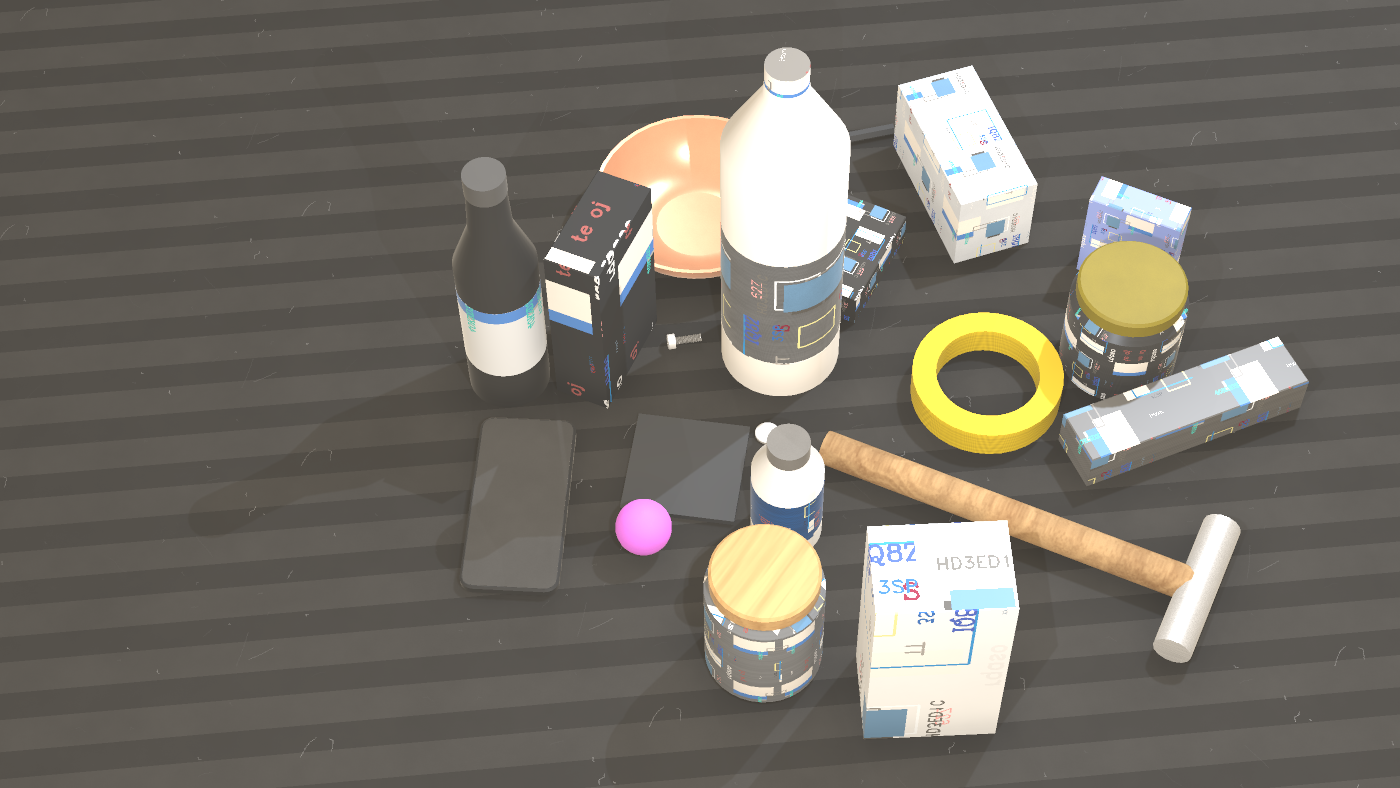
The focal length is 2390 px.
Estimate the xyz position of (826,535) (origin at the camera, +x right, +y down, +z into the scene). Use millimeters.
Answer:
(90, 101, 1702)

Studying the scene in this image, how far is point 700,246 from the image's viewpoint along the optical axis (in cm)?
184.8

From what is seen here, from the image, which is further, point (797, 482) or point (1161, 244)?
point (1161, 244)

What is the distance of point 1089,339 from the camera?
171.6 centimetres

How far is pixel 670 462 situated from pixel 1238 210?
50.0 centimetres

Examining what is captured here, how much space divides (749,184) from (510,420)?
0.287 metres

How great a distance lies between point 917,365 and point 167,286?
0.578 meters

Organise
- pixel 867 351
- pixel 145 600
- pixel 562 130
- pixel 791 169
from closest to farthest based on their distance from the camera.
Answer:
1. pixel 791 169
2. pixel 145 600
3. pixel 867 351
4. pixel 562 130

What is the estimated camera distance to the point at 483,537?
5.561 feet

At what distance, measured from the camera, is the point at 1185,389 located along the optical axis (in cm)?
172.9

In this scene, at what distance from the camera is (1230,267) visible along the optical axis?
1836mm

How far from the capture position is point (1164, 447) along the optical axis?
172.3cm

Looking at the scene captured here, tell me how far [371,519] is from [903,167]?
0.513 meters

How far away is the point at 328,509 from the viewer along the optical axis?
1.720 meters

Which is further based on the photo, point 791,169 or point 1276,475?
point 1276,475

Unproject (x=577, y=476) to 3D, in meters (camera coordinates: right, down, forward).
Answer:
(-0.089, 0.060, 1.733)

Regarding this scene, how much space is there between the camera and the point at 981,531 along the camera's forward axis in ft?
4.934
